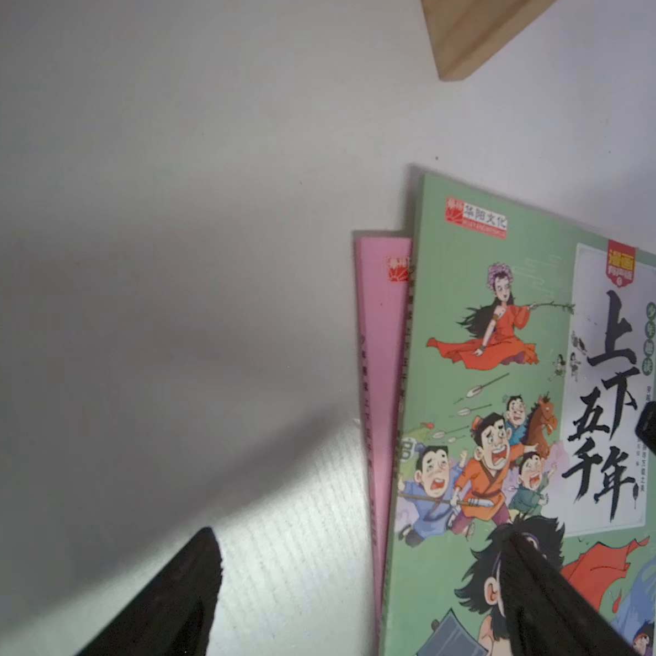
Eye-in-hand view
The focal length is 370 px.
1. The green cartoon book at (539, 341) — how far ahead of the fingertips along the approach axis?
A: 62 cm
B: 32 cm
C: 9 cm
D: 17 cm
C
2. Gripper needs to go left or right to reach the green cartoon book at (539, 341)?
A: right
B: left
A
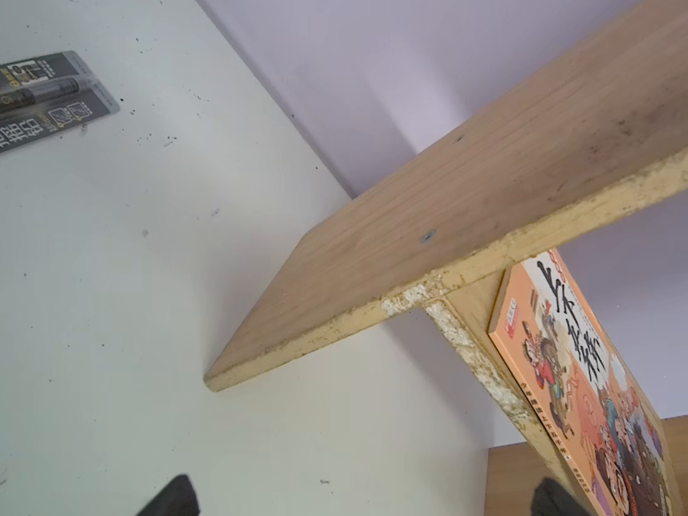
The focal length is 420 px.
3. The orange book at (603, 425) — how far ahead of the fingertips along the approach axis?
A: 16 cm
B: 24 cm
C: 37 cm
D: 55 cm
A
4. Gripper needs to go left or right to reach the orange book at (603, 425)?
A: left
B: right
B
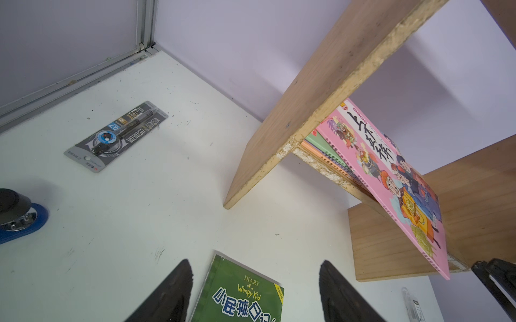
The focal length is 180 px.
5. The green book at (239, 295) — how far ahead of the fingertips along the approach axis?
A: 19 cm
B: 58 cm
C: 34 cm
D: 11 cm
D
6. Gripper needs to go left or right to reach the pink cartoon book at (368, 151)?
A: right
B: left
A
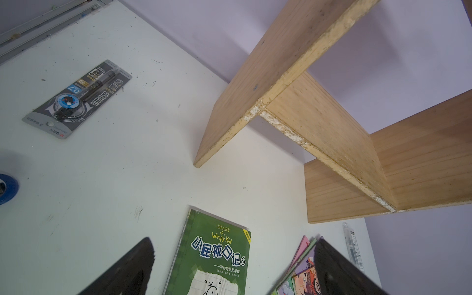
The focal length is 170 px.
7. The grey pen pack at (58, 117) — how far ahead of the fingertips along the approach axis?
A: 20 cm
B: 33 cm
A
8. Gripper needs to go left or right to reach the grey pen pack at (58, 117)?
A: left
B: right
A
